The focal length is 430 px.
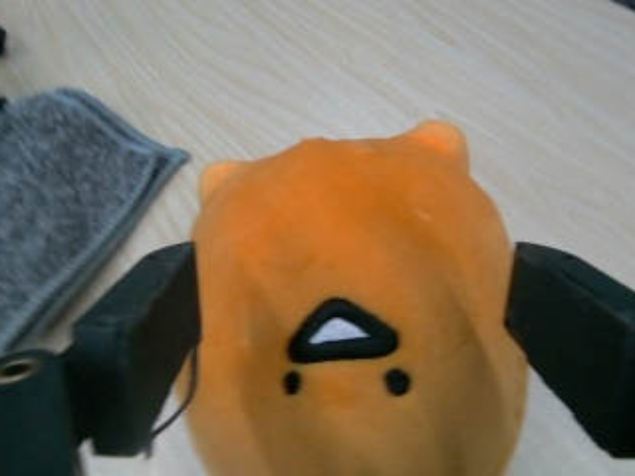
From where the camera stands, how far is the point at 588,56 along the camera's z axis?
28.6cm

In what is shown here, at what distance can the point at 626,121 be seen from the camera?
0.258 m

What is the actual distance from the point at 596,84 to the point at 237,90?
0.234 meters

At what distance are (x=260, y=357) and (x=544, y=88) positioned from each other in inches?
10.25

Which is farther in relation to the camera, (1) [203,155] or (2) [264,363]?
(1) [203,155]

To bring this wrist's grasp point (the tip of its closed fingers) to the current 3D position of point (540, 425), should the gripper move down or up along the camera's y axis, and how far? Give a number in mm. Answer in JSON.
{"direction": "down", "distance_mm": 72}

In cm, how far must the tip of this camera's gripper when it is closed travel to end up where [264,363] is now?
3.5

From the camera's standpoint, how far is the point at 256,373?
4.67 inches

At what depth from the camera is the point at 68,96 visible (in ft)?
0.830

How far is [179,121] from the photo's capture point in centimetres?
28.6

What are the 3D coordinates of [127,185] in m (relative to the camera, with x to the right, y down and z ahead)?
(-0.109, -0.030, 0.245)

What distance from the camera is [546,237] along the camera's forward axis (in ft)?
0.743

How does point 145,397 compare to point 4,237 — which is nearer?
point 145,397

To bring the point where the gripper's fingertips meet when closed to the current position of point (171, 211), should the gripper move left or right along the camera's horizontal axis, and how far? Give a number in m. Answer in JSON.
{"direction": "left", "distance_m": 0.094}

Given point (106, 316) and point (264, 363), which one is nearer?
point (106, 316)

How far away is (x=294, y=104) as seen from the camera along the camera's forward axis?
28.6cm

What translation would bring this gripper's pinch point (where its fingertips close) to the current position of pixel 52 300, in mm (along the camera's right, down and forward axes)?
(-135, 21, 92)

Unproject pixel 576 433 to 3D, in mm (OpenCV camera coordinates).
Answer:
(110, 83, 182)

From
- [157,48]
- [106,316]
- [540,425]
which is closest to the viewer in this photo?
[106,316]

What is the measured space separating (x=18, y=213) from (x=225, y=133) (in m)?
0.124

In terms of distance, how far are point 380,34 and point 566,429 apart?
27.0cm

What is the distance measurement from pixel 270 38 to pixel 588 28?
22.4 centimetres

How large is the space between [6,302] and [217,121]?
15.8 centimetres

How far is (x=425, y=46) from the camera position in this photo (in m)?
0.303

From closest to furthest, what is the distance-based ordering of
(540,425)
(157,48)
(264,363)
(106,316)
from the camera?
(106,316), (264,363), (540,425), (157,48)

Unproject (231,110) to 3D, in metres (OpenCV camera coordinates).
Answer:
(-0.058, -0.086, 0.287)

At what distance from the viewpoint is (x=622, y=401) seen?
6.6 cm
